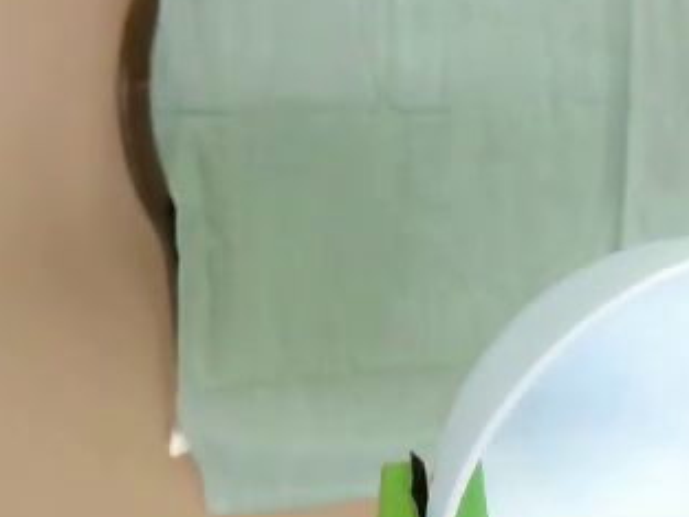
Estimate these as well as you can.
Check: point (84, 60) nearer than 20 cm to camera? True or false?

false

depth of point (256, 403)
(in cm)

35.8

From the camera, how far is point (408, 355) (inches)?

14.1

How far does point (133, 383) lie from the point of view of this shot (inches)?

13.9

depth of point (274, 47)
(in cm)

31.6

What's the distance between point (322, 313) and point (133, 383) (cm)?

9.3

